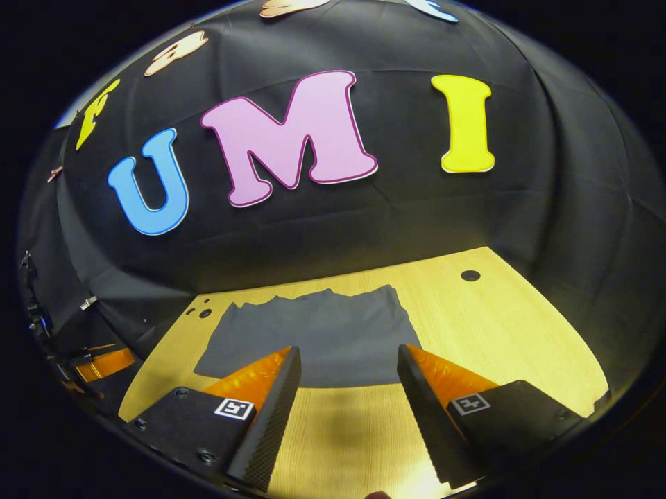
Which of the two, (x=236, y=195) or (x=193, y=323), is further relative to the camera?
(x=193, y=323)

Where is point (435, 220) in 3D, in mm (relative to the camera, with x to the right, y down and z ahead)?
(271, -91, 545)

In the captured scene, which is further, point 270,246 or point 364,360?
point 270,246

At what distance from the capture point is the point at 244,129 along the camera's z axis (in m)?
0.392

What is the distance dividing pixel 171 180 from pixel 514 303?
2.863 ft

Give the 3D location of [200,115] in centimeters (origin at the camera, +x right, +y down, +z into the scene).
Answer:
(-31.7, -36.2, 36.2)

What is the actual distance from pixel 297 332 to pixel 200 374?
27.5 centimetres

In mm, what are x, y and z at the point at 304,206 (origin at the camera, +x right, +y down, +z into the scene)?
(-68, -117, 517)

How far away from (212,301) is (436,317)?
726 millimetres

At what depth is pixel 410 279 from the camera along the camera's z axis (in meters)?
0.558

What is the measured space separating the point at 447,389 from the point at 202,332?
68.4cm

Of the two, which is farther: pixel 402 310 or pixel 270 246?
pixel 270 246

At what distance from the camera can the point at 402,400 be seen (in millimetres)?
249

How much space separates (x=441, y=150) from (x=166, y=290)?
41.83 inches

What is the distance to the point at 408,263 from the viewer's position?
636mm

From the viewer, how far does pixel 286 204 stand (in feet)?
1.679

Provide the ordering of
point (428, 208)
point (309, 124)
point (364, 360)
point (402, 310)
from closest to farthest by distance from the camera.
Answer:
point (364, 360) < point (309, 124) < point (402, 310) < point (428, 208)

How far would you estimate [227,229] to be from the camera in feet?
1.793

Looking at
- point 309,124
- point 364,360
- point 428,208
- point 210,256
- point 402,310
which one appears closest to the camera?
point 364,360

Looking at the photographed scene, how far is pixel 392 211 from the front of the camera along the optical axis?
52.8cm

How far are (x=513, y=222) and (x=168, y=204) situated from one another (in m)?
1.004

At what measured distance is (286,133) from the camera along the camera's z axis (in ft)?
1.327

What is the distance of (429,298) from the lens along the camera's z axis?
46.5 cm
